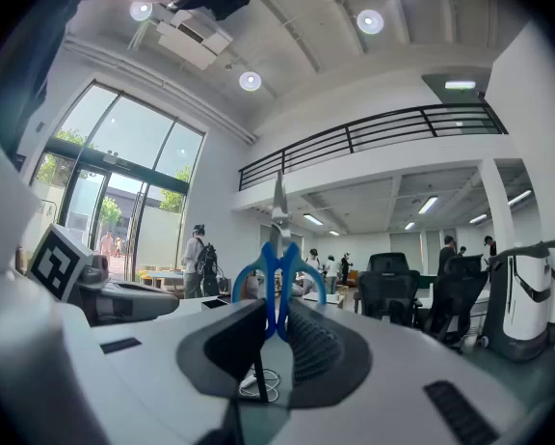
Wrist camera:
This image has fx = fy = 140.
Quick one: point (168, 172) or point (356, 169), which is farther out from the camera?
Point (168, 172).
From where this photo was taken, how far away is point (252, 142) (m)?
4.60 m.
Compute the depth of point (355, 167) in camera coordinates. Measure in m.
2.19 m.
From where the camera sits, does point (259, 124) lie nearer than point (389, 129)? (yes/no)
No.
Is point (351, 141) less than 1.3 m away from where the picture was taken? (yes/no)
No.
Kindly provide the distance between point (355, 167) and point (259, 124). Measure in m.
3.52 m.
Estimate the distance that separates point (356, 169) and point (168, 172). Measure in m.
4.07 m.
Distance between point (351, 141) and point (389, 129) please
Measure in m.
0.76 m.
